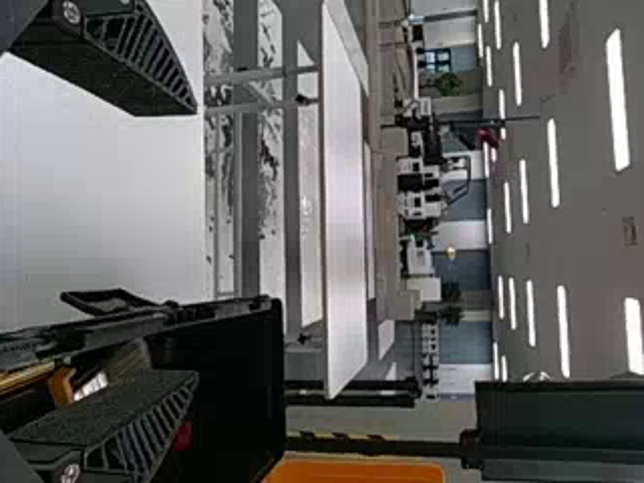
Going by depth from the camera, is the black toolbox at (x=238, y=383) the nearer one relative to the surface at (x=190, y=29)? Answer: yep
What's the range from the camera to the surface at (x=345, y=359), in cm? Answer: Approximately 143.0 centimeters.
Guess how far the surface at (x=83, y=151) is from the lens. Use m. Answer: The camera is 0.433 meters from the surface at (x=83, y=151).
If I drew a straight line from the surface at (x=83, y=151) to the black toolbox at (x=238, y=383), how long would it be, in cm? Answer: Straight line: 28.4 centimeters.
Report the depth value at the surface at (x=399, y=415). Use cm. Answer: Roughly 246.6 centimeters from the viewpoint.
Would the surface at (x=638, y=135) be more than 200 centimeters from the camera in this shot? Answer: yep
